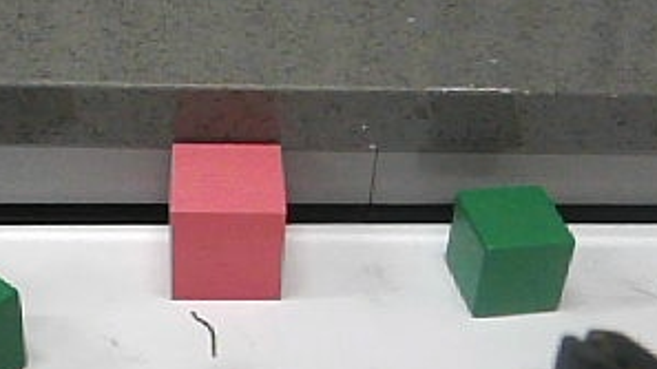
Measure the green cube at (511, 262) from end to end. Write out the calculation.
Actual size ≈ 6.7 cm
Endpoints: (511, 186), (511, 312)
Size in pixels = 312 - 186 = 126 px
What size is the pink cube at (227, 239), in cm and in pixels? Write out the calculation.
Actual size ≈ 8.3 cm
Endpoints: (227, 144), (227, 299)
Size in pixels = 299 - 144 = 155 px
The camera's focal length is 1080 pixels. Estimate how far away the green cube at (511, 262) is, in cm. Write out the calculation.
Depth = focal length × actual size / size in pixels = 1080 × 6.7 / 126 = 57.4 cm
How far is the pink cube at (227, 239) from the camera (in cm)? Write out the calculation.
Depth = focal length × actual size / size in pixels = 1080 × 8.3 / 155 = 57.8 cm
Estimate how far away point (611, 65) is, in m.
0.61
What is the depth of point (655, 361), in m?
0.10
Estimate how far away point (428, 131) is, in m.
0.60
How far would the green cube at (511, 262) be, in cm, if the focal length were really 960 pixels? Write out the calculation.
Depth = focal length × actual size / size in pixels = 960 × 6.7 / 126 = 51.0 cm
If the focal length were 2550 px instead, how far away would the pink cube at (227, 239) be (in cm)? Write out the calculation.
Depth = focal length × actual size / size in pixels = 2550 × 8.3 / 155 = 136.5 cm
